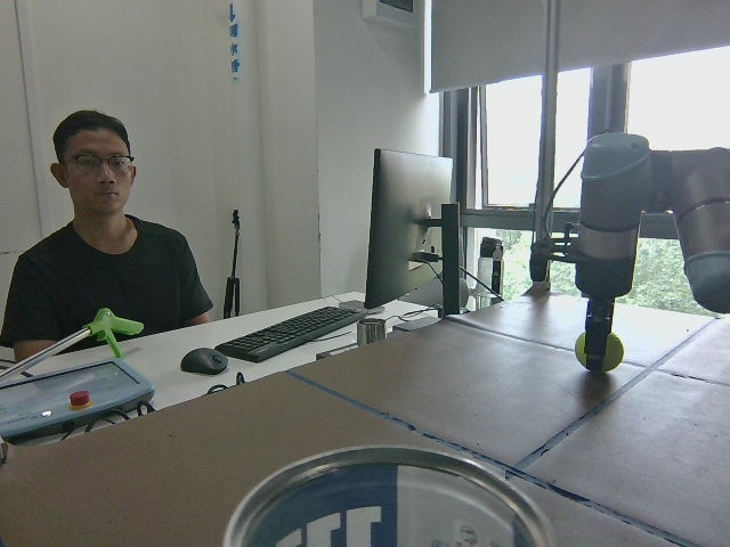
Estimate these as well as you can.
closer to camera (the person at (x=97, y=268) vs pixel (x=175, y=392))	pixel (x=175, y=392)
relative depth pixel (x=168, y=70) wrt pixel (x=414, y=244)	1.32 metres
range to the keyboard at (x=286, y=333)	1.32 metres
measured depth of pixel (x=342, y=66)	2.44 metres
closer one (pixel (x=657, y=418), pixel (x=84, y=251))	pixel (x=657, y=418)
viewer distance to pixel (x=445, y=231)	1.24 metres
straight-line distance the keyboard at (x=286, y=333) to the person at (x=97, y=268)	0.51 metres
